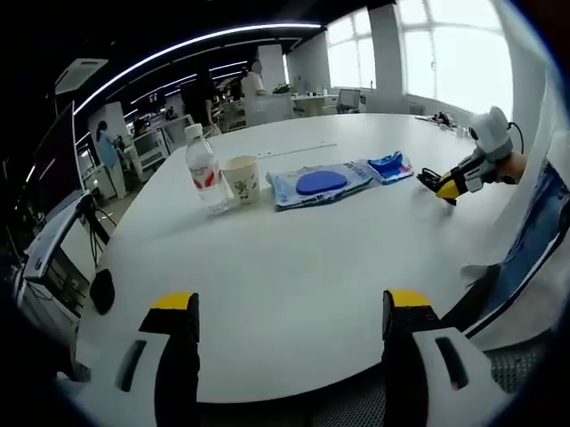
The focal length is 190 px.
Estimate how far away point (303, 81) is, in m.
5.113
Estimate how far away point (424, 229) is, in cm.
25.5
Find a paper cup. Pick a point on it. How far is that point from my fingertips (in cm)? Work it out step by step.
Where the fingertips would meet: at (287, 284), depth ≈ 12.4 cm
Paper cup: at (240, 169), depth ≈ 32.2 cm
Ahead = object depth − fingertip depth = 32.2 − 12.4 = 19.8 cm
Right of the fingertips ≈ -8.7 cm
Down from the fingertips ≈ -12.6 cm
Distance = √(ahead² + right² + down²) = √(19.8² + (-8.7)² + (-12.6)²) = 25.0 cm
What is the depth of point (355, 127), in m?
0.807
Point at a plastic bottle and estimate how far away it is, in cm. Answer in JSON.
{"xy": [200, 159], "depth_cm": 28.8}
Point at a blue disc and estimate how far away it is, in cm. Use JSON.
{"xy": [321, 181], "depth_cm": 38.1}
